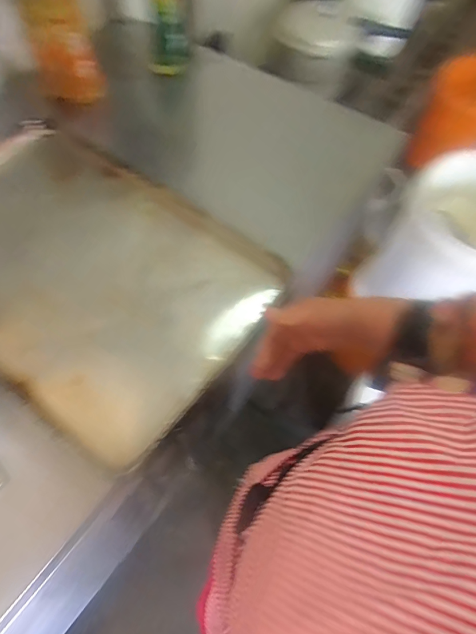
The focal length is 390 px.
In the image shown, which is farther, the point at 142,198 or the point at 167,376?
the point at 142,198

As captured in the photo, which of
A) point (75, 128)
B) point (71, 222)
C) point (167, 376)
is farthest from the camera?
point (75, 128)

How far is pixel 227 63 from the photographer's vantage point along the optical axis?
0.95 meters

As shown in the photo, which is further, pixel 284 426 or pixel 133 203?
pixel 284 426

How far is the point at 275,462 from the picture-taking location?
0.46m

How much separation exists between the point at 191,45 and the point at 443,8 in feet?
6.47

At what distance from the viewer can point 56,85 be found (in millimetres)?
854

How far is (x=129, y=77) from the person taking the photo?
948 millimetres

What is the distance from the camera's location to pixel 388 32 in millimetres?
1490

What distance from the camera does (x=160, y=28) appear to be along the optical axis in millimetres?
871

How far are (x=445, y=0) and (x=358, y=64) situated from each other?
1060mm

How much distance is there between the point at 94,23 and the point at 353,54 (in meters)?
0.87

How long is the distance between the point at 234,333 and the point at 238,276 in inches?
4.34

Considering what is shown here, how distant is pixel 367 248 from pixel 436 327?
83.8 cm

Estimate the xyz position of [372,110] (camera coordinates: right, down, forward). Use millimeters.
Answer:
(567, -882, 1916)

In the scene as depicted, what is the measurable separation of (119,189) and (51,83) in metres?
0.38

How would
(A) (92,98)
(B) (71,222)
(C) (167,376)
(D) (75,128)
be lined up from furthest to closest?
(D) (75,128) → (A) (92,98) → (B) (71,222) → (C) (167,376)

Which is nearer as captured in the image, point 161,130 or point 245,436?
point 161,130

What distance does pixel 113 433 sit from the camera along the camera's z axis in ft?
1.61

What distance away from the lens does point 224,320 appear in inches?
23.35

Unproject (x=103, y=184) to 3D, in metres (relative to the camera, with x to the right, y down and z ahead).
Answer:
(-0.239, -0.226, 0.687)

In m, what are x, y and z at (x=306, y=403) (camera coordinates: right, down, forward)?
(0.225, 0.306, 1.327)

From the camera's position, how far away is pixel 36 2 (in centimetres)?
73.0
